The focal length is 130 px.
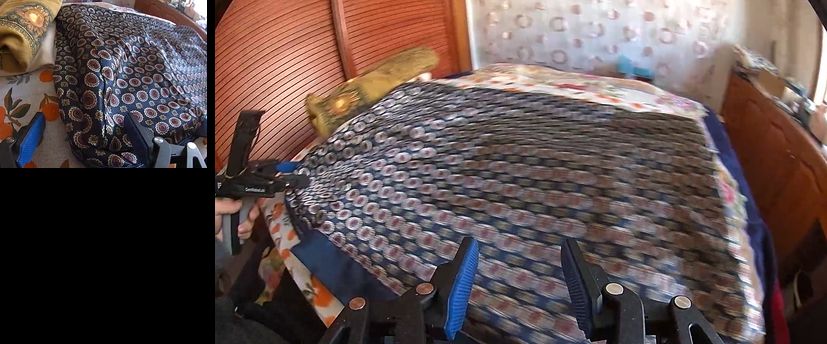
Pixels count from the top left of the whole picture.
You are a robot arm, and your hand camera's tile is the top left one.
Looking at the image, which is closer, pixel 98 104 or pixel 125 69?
pixel 98 104

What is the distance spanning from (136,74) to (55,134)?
0.131 metres

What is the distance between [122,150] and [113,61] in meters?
0.095

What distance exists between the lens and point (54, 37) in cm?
18.5

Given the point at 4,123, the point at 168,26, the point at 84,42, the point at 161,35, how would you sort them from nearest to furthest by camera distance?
the point at 4,123 < the point at 84,42 < the point at 161,35 < the point at 168,26

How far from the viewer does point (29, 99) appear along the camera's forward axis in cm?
12.0

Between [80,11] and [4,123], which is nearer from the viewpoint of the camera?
[4,123]

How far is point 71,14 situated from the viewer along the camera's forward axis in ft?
0.647

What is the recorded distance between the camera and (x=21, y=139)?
65 millimetres

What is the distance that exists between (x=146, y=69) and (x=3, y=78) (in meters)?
0.206

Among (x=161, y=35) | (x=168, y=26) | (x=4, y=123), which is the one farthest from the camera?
(x=168, y=26)

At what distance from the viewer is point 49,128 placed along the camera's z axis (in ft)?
0.352

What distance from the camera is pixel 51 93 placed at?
0.431 ft

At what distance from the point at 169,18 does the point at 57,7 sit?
1780mm

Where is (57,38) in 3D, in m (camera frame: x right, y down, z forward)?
(-0.077, -0.078, 0.192)

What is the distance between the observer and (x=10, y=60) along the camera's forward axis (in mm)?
113

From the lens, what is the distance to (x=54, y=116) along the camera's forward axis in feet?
0.381

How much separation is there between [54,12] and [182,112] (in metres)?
0.255

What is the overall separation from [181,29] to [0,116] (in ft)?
1.817

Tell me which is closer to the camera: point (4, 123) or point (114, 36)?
point (4, 123)

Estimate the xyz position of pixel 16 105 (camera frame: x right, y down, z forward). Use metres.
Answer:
(-0.094, 0.024, 0.111)

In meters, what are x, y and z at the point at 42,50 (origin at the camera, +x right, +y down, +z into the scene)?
(-0.077, -0.043, 0.142)

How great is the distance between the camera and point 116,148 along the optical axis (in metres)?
0.097
